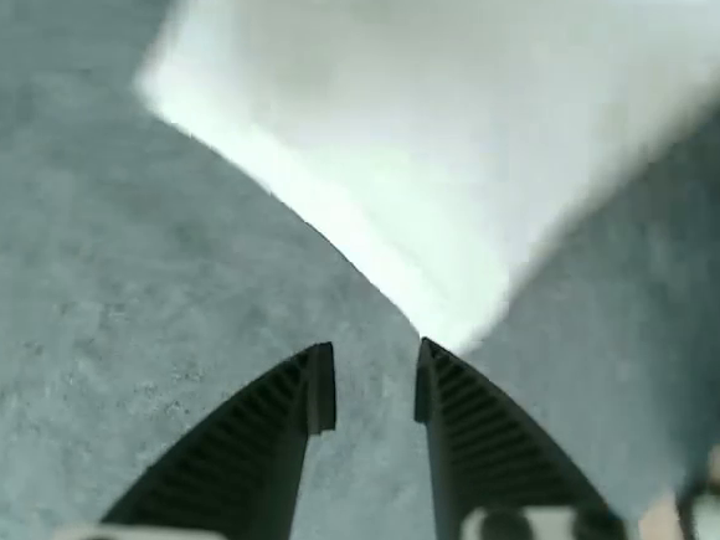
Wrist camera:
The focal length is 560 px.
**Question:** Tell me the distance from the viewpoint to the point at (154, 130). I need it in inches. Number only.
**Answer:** 8.2

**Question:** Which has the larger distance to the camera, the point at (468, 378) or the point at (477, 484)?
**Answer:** point at (468, 378)

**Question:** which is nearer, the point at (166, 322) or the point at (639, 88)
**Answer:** point at (639, 88)

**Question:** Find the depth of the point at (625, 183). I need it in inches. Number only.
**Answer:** 7.7

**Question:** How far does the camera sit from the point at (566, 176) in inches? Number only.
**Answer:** 7.8

